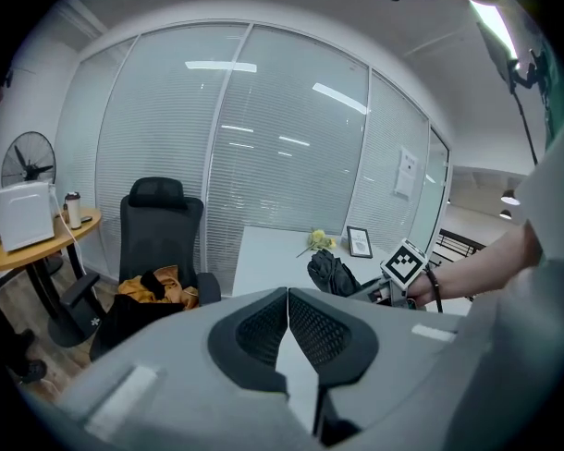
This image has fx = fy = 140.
Tell me which of the point at (240, 147) and the point at (385, 229) is more distant from the lens.
the point at (385, 229)
Depth of the point at (247, 262) from the viewer? Use cm.
54.1 cm
Which of the point at (333, 140) or the point at (163, 175) is the shorter distance from the camera?
the point at (163, 175)
Is the point at (177, 219) nearer than 170 cm to the camera or not?
yes
What's the z-distance of the point at (166, 171) from the camera? Use cm.
75.7 cm
